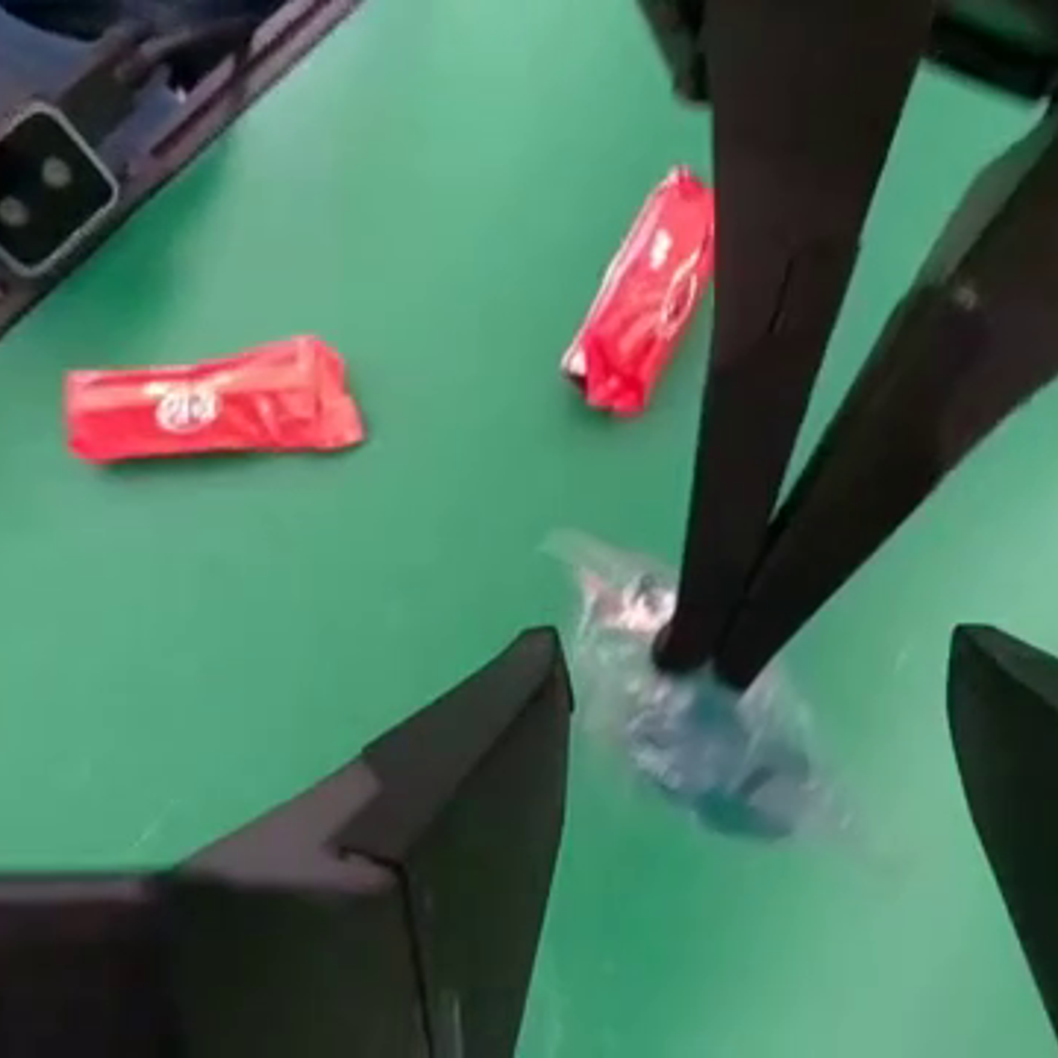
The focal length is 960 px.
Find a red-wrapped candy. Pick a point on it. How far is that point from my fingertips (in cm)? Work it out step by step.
Where the fingertips would meet: at (756, 691), depth ≈ 10.9 cm
Red-wrapped candy: at (251, 401), depth ≈ 28.7 cm
Ahead = object depth - fingertip depth = 28.7 - 10.9 = 17.8 cm
Right of the fingertips ≈ -13.5 cm
Down from the fingertips ≈ -5.7 cm
Straight-line distance = √(ahead² + right² + down²) = √(17.8² + (-13.5)² + (-5.7)²) = 23.1 cm
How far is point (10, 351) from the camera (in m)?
0.31
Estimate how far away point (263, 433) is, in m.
0.29
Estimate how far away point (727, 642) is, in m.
0.11
